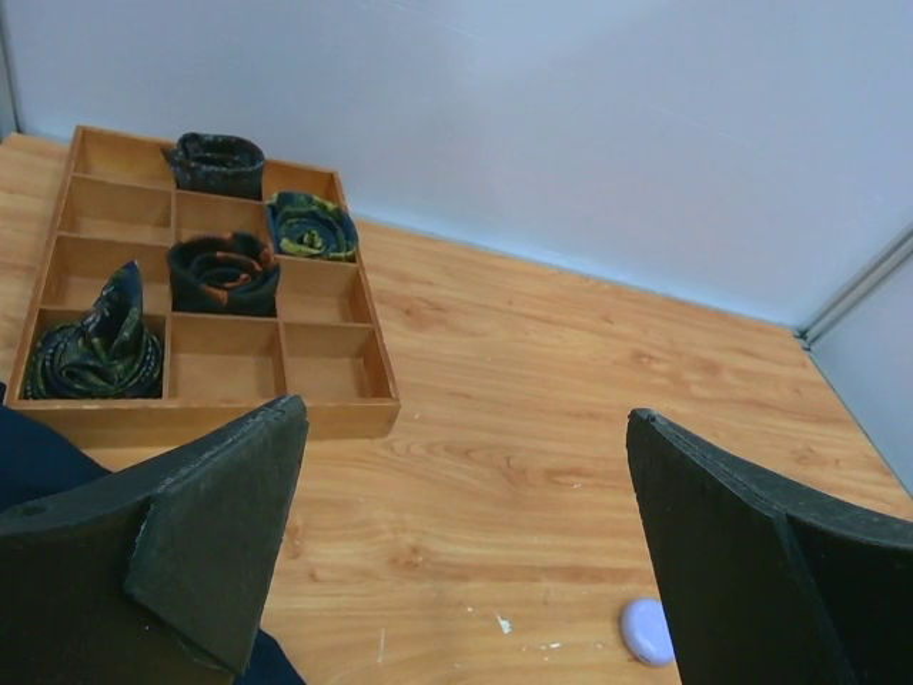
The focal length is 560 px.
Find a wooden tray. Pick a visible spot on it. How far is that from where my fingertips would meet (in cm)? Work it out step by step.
Where the fingertips would meet: pixel (462, 417), depth ≈ 14.9 cm
Wooden tray: pixel (121, 210), depth ≈ 52.6 cm
Ahead = object depth - fingertip depth = 52.6 - 14.9 = 37.7 cm
Right of the fingertips ≈ -32.7 cm
Down from the fingertips ≈ -14.9 cm
Total distance = sqrt(ahead^2 + right^2 + down^2) = sqrt(37.7^2 + (-32.7)^2 + (-14.9)^2) = 52.1 cm
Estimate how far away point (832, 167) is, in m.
0.762
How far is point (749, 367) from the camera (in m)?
0.807
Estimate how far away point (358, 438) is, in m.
0.474
